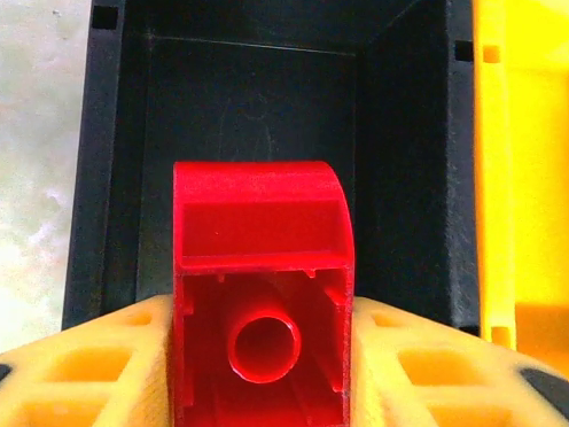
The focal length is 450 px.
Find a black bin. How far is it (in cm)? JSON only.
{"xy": [244, 43], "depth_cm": 21.1}
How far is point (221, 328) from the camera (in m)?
0.08
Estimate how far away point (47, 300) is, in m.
0.19
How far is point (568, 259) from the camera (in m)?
0.23
